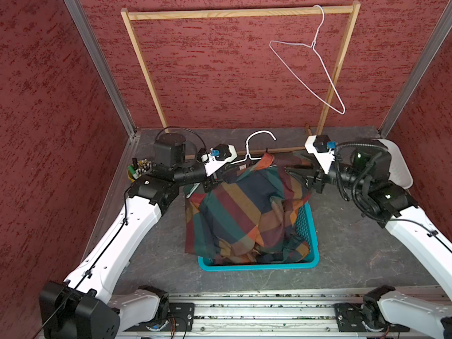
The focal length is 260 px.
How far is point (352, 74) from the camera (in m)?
1.034
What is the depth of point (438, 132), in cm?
92.5
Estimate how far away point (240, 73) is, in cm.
102.7
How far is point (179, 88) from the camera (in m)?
1.089
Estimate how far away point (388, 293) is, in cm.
65.8
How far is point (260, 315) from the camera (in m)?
0.773
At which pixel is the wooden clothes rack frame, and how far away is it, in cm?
(353, 7), 69.1 cm
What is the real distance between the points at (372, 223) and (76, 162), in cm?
104.2
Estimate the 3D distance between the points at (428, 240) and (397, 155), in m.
0.692
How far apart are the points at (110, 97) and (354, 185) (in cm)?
99.6
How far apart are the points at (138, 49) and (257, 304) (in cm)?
81.2
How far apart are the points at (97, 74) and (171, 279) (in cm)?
78.5
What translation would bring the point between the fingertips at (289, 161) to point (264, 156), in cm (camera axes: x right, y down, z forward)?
-6.4, -1.2, 1.2
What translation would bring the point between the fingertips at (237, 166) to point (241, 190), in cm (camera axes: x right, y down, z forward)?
1.1, 7.0, 2.5
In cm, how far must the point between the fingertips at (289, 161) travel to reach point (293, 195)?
10.1
